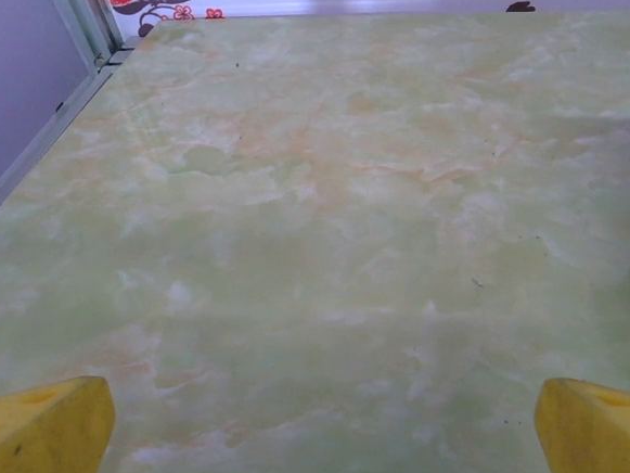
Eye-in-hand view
In the depth comparison of the spot at (182, 454) and the spot at (24, 68), the closer one is the spot at (182, 454).
The camera's distance to the spot at (236, 363) comes out to 0.175 metres.
Looking through the camera, the spot at (294, 252) is about 0.212 metres away.
